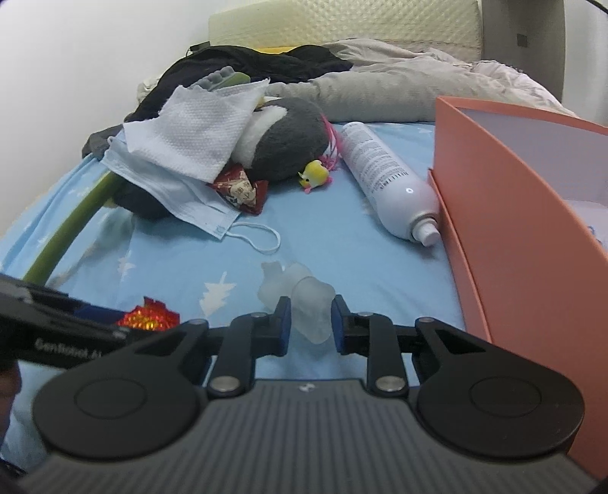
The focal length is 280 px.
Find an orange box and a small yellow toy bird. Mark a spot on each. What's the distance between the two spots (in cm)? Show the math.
Orange box: pixel (531, 268), depth ≈ 9.5 cm
Small yellow toy bird: pixel (315, 175), depth ≈ 32.9 cm
Gap in the image plane ≈ 12.4 cm
Depth gap = 32.9 - 9.5 = 23.4 cm
Total distance = √(gap in the image plane² + depth gap²) = √(12.4² + 23.4²) = 26.5 cm
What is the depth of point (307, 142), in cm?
32.6
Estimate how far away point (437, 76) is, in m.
0.468
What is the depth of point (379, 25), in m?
1.347
